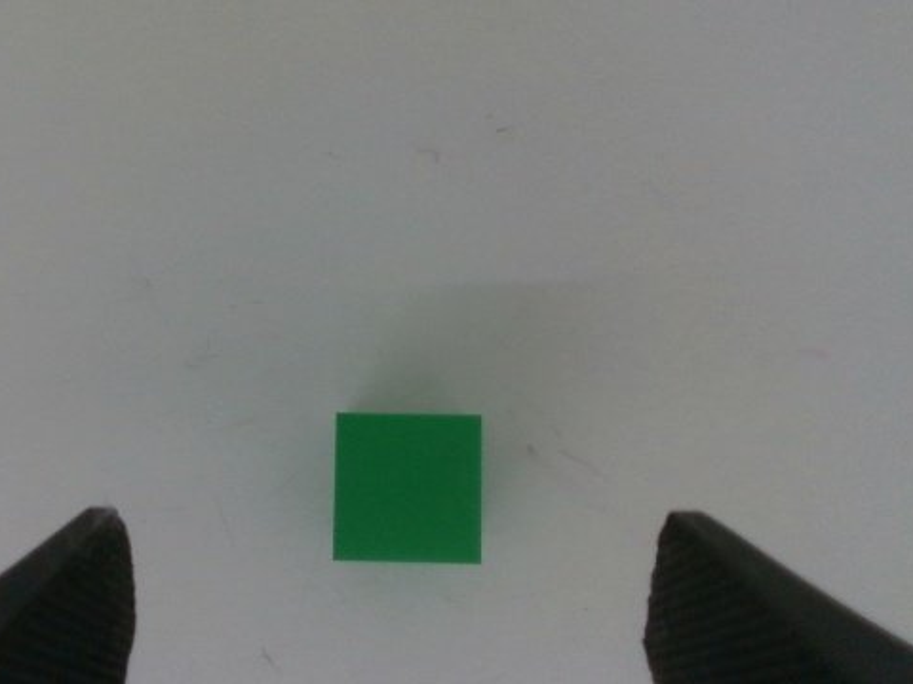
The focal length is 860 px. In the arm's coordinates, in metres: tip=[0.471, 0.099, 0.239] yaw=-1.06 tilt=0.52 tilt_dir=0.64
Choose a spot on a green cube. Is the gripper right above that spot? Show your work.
Green cube: pixel (406, 455)
Going straight down, the gripper lands at: (403, 520)
Gap right in the image: about 0.001 m
Gap up in the image: about 0.021 m
Image right, in the arm's axes = (cos(yaw), sin(yaw)) = (cos(-1.06), sin(-1.06)) = (0.489, -0.872)
Image up, in the arm's axes = (-sin(yaw), cos(yaw)) = (0.872, 0.489)
Move = gap right * image right + gap up * image up = 0.001 * (0.489, -0.872) + 0.021 * (0.872, 0.489) = (0.019, 0.009) m
Target = tip + move = (0.471, 0.099) + (0.019, 0.009) = (0.490, 0.108) m
Length of the move = sqrt(0.019^2 + 0.009^2) = 0.021 m
Lined up (within 0.02 m)? 0.021 >= 0.02, so no
